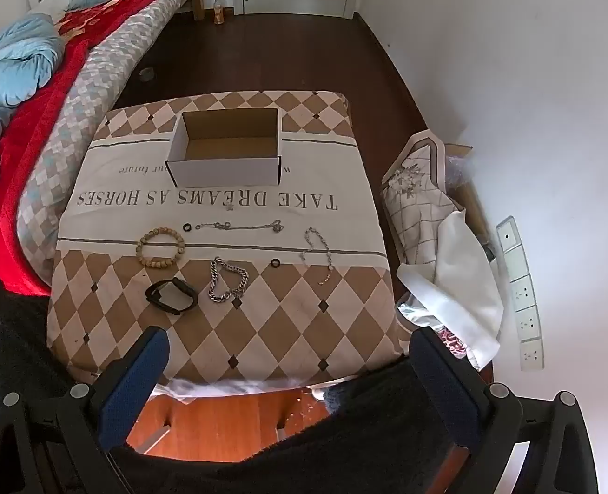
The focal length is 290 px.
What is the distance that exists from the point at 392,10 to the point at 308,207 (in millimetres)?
1597

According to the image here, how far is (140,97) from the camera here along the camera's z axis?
3.830 ft

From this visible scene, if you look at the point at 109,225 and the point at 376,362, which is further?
the point at 109,225

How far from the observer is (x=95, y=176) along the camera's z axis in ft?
1.46

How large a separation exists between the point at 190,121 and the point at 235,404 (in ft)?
2.34

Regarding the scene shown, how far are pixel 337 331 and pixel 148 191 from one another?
0.39 m

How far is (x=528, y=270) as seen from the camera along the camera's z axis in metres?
0.62

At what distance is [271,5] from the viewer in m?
1.62

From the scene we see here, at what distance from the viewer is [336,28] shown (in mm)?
1651

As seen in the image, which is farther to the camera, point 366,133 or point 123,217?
point 366,133

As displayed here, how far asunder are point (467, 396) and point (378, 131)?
1301mm

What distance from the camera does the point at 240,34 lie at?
1.50m

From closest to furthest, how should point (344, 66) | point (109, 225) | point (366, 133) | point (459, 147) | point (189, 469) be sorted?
1. point (189, 469)
2. point (109, 225)
3. point (459, 147)
4. point (366, 133)
5. point (344, 66)

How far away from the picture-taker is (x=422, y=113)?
1151 millimetres

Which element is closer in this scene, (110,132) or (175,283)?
(175,283)

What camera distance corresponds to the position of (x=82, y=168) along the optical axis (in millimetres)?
451

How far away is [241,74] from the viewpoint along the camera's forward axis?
129.0 centimetres

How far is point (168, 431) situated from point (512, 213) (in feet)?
3.90

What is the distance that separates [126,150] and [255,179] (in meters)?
0.29

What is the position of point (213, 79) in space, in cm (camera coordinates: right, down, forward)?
(-46.0, -87.4, 125.6)

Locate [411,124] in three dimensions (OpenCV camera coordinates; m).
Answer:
(0.530, -0.593, 1.246)

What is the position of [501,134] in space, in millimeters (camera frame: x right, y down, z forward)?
(616, -344, 680)

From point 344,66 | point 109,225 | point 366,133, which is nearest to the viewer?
point 109,225
